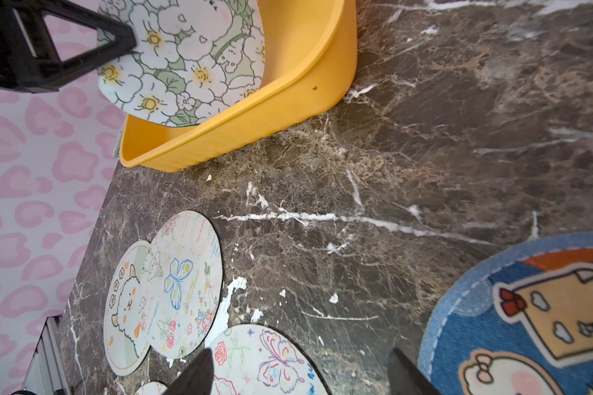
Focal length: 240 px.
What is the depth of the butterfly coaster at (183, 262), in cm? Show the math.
Actual span ≈ 17.1 cm
Edge pixels: (177, 214), (190, 352)
Span in the image = √((190 − 177)² + (352 − 214)²) = 139 px
Distance from the camera = focal length × actual span ÷ span in the image = 240 × 17.1 ÷ 139 = 29.5 cm
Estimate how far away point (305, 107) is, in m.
0.217
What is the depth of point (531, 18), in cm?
16.2
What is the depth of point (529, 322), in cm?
13.0
